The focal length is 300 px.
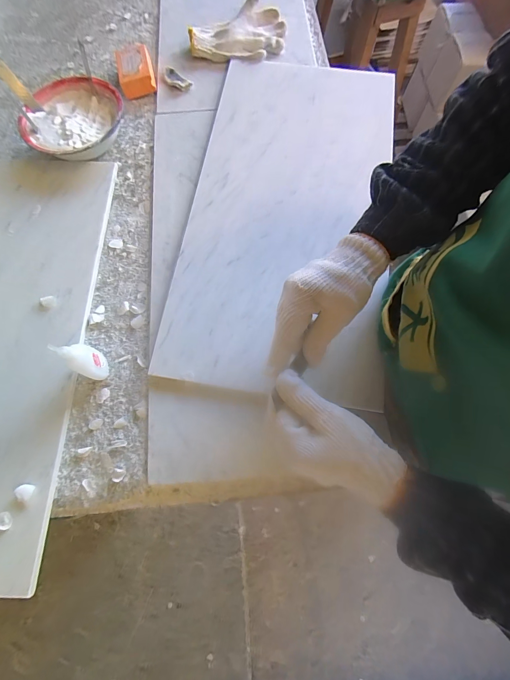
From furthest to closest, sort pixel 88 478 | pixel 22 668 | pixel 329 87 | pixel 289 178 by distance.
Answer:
pixel 22 668 > pixel 329 87 > pixel 289 178 > pixel 88 478

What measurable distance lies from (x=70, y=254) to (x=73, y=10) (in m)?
0.584

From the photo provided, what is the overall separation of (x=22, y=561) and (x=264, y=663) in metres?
1.007

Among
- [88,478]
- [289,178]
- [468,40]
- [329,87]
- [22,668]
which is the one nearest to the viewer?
[88,478]

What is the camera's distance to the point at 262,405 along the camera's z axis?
14.99 inches

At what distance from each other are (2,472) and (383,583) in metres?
1.177

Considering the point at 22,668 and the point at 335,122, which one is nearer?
the point at 335,122

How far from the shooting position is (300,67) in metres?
0.553

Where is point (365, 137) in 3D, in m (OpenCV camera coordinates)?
(0.190, -0.350, 0.514)

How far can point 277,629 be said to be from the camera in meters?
0.949

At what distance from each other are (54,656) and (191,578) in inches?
17.70

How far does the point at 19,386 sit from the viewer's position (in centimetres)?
39.1

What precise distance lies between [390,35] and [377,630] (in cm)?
249.5

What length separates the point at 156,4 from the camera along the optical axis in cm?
61.9

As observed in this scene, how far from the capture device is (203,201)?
1.514 ft

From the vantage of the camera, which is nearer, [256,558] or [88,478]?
[88,478]

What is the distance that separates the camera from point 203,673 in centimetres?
91.7

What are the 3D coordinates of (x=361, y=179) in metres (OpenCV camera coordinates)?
(0.172, -0.259, 0.479)

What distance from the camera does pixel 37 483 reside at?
14.04 inches

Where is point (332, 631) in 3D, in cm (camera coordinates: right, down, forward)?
(24.6, 93.0, 94.9)

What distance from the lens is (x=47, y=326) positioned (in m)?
0.412

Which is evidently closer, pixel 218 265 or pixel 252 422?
pixel 252 422

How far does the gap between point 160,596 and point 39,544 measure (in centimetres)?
86.9
